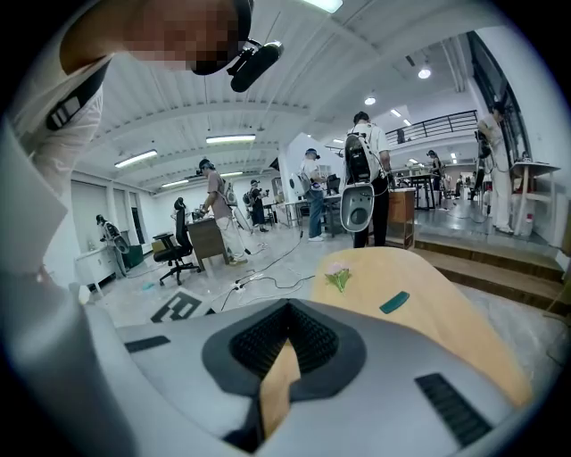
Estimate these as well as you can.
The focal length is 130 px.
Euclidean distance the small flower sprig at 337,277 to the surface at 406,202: 1.5 meters
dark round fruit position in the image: Not in frame
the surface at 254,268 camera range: 1.8 meters
